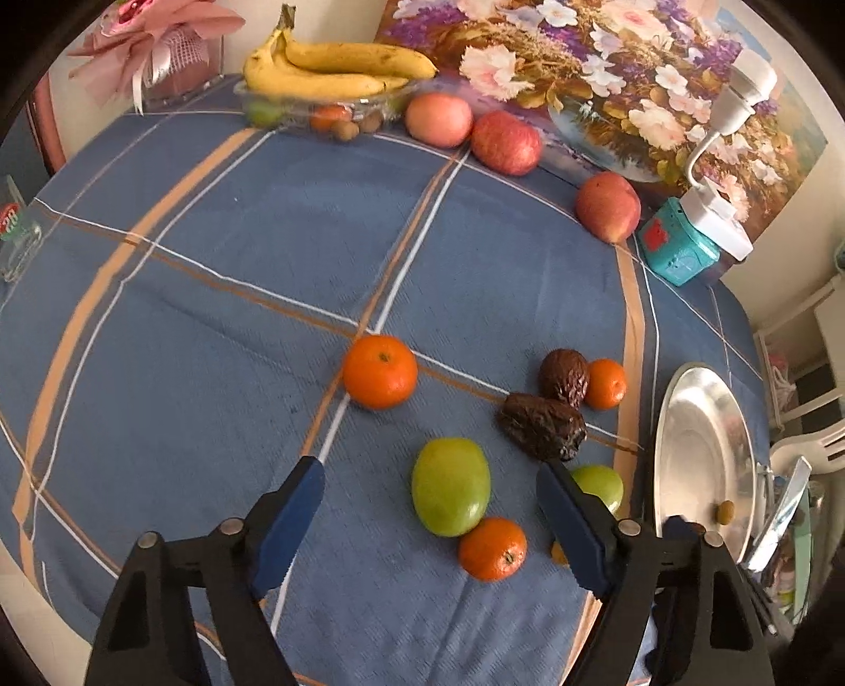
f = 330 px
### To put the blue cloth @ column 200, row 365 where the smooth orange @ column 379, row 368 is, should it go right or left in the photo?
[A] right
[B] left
[A] right

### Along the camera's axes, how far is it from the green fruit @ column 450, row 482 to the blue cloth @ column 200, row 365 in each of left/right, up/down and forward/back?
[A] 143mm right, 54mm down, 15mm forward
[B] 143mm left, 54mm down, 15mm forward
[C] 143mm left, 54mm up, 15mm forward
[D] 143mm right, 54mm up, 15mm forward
[C] 143mm left, 54mm up, 15mm forward

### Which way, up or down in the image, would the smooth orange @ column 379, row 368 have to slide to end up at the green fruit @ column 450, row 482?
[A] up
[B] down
[B] down

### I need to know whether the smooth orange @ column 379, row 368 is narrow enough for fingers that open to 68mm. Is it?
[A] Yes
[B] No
[A] Yes

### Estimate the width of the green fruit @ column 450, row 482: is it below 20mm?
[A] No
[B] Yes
[A] No

